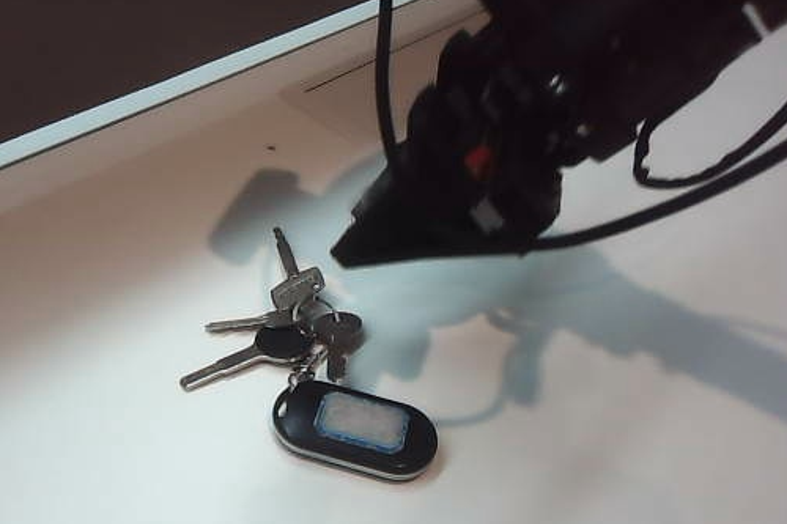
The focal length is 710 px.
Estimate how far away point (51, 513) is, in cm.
27.4
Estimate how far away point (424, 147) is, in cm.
23.4
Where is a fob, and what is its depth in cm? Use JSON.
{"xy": [329, 424], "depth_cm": 29.3}
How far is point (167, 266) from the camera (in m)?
0.364
